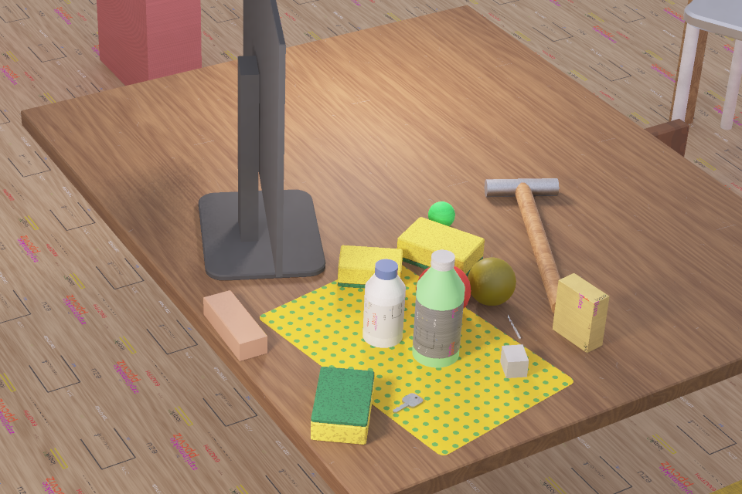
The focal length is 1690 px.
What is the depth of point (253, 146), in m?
2.34
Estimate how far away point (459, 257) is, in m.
2.37
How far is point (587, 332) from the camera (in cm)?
224.1
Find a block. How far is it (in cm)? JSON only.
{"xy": [235, 325], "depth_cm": 222.3}
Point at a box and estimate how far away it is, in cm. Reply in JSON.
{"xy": [580, 312], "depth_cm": 223.7}
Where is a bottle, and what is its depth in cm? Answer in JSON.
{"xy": [384, 306], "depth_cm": 220.8}
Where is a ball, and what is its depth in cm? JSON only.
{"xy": [491, 281], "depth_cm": 229.4}
